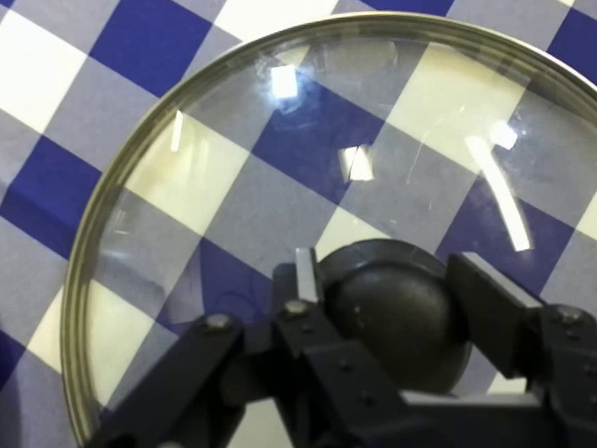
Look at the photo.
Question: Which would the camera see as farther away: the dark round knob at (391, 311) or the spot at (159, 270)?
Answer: the spot at (159, 270)

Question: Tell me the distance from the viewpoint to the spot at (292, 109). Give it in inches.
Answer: approx. 8.5 inches

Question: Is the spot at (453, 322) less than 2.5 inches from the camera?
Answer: no

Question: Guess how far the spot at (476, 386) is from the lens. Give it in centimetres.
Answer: approx. 20.4 centimetres

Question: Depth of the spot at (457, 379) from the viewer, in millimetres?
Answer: approx. 153 millimetres

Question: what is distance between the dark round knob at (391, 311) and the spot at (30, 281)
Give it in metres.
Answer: approx. 0.160 metres

